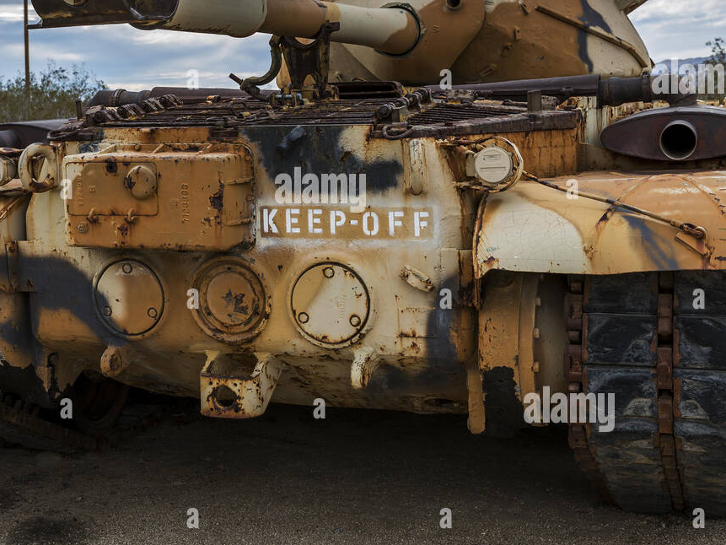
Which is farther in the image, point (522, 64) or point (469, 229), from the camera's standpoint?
point (522, 64)

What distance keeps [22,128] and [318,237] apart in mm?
2648

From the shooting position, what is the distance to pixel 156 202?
13.9ft

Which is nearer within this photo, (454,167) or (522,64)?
(454,167)

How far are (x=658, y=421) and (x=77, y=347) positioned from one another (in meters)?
2.58

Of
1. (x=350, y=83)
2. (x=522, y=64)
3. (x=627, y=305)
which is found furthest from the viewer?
(x=522, y=64)

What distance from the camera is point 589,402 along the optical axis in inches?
160

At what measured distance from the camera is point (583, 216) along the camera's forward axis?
394 centimetres

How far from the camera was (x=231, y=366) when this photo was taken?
14.9ft

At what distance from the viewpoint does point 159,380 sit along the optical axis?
4.99 meters

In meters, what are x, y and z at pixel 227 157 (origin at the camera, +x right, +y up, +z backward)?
(-0.56, 0.47, -4.23)

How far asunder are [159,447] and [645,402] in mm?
3077

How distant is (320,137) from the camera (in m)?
4.32

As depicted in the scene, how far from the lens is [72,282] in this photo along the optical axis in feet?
15.3

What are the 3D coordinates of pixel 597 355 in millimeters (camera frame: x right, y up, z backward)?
(898, -317, -4039)

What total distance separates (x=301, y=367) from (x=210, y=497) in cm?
115

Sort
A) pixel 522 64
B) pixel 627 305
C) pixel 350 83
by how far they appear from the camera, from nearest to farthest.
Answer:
pixel 627 305
pixel 350 83
pixel 522 64

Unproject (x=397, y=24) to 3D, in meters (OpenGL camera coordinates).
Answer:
(0.20, 1.40, -5.83)

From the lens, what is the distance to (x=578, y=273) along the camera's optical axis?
157 inches

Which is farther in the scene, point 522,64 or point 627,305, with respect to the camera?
point 522,64

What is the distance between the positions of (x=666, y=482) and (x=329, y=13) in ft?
8.43

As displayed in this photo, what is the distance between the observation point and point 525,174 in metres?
4.41

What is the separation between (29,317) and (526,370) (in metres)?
2.34
